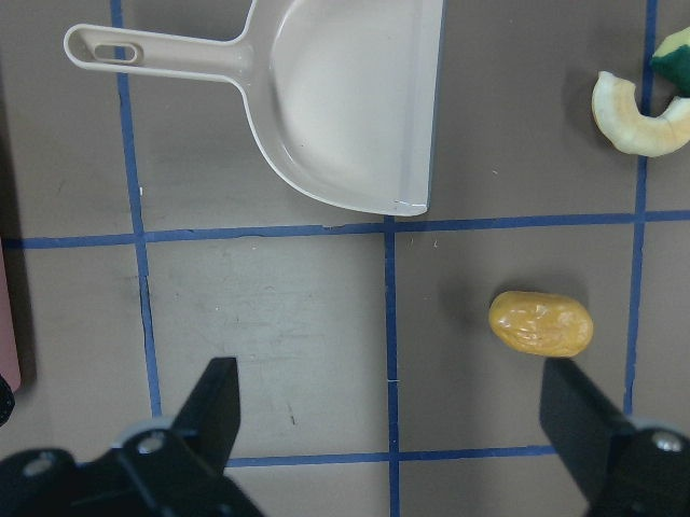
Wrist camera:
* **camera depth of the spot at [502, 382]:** 20 in
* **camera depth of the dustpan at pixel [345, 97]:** 18 in
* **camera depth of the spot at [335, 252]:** 19 in
